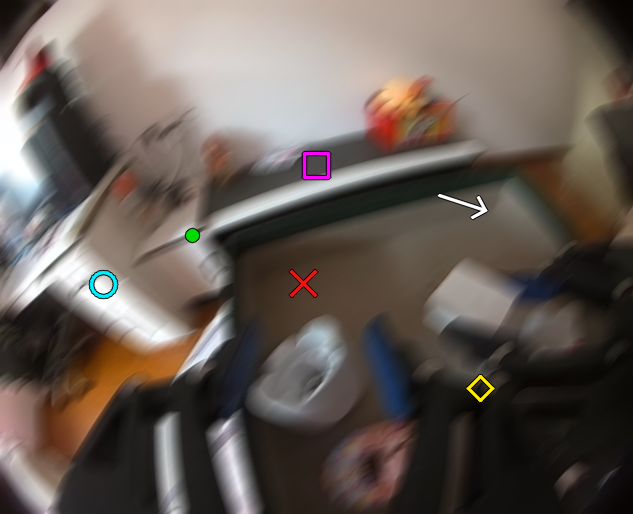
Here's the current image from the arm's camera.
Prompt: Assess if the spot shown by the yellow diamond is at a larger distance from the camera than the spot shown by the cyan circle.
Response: No

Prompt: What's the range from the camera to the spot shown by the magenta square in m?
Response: 0.895

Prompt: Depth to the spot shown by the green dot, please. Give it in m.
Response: 0.765

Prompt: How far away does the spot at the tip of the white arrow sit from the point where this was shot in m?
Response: 0.202

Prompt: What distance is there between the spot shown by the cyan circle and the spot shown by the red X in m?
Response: 0.796

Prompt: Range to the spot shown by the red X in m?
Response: 0.199

